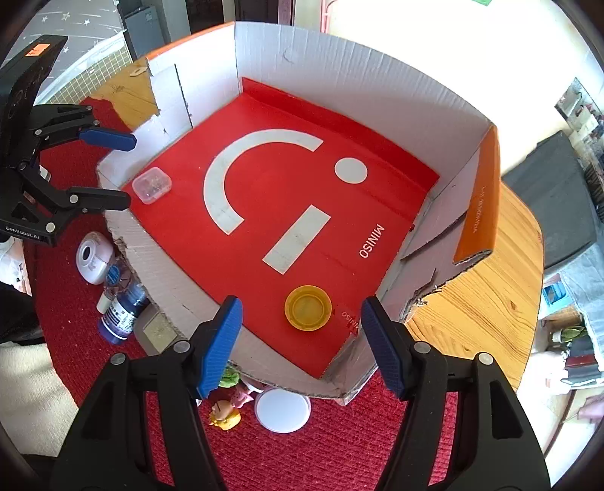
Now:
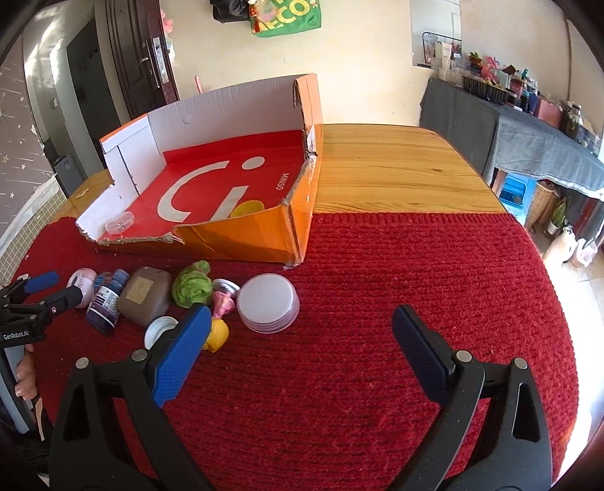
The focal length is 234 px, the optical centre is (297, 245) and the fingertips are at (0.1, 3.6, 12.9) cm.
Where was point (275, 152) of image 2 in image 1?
[384, 169]
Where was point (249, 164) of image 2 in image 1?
[346, 169]
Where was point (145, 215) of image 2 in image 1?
[187, 180]
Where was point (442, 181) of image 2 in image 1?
[504, 325]
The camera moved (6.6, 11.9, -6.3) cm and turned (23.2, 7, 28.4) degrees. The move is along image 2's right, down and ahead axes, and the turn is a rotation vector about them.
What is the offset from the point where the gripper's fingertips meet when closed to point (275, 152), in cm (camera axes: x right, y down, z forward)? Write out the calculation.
Same point in image 1: (384, 169)
Lens distortion: small
Without the rotation = (384, 169) rotated by (-23.2, -7, -28.4) degrees = (329, 241)
Parallax in y = 241 − 152 = 89 px
Pixels from centre = 241 − 245 = -4 px
Depth = (focal length × move down − pixels from centre × move ahead) / parallax = (234 × 11.9 − (-4) × (-6.3)) / 89 = (2784.6 − 25.2) / 89 = 2759.4 / 89 = 31.0 cm
Right of the camera ≈ -3.0 cm
Down from the camera ≈ -13.1 cm
Offset = (right, down, depth) − fingertips = (-3.0, -13.1, 31.0) − (0.1, 3.6, 12.9) = (-3.1, -16.7, 18.1) cm
If I closed now, would that point be between the fingertips? no
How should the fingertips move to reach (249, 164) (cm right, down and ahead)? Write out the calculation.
Same point in image 1: (346, 169)
Lens distortion: small
Without the rotation = (346, 169) rotated by (-23.2, -7, -28.4) degrees = (299, 257)
Parallax in y = 257 − 164 = 93 px
Pixels from centre = 257 − 245 = 12 px
Depth = (focal length × move down − pixels from centre × move ahead) / parallax = (234 × 11.9 − 12 × (-6.3)) / 93 = (2784.6 − (-75.6)) / 93 = 2860.2 / 93 = 30.8 cm
Right of the camera ≈ -6.7 cm
Down from the camera ≈ -11.4 cm
Offset = (right, down, depth) − fingertips = (-6.7, -11.4, 30.8) − (0.1, 3.6, 12.9) = (-6.8, -15.0, 17.9) cm
If I closed now, would that point be between the fingertips? no
